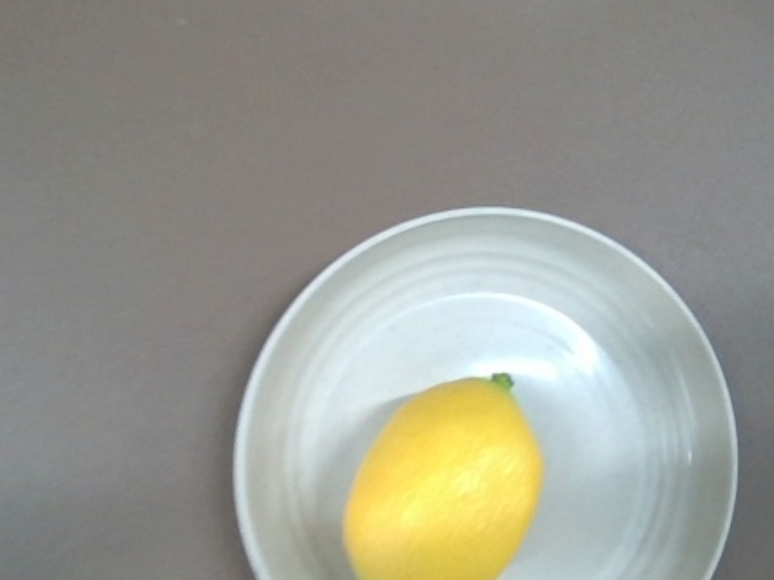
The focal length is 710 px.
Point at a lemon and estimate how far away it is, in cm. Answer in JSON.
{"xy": [445, 490], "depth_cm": 22.2}
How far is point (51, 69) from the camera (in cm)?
26.6
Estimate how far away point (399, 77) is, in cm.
28.8
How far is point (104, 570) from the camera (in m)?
0.266
